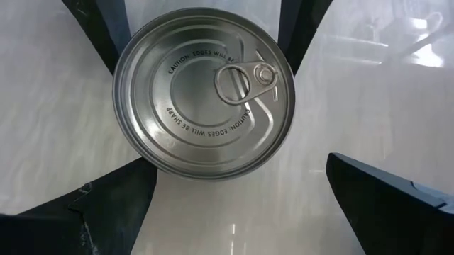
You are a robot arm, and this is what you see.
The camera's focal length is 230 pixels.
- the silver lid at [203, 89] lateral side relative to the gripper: Left.
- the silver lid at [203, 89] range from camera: 9 centimeters.
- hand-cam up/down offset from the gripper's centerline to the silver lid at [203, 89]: Up 4 centimeters.
